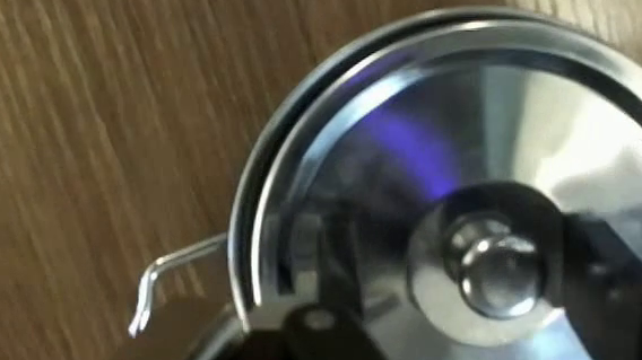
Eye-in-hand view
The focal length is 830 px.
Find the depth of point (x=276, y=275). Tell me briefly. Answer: About 0.174 m.
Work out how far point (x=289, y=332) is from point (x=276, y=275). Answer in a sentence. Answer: That's roughly 0.049 m.
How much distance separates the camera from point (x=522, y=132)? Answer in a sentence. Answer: I'd estimate 0.169 m.
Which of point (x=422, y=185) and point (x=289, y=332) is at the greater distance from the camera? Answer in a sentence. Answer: I think point (x=422, y=185).
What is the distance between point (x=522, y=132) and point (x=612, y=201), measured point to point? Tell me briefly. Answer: Straight line: 0.025 m.
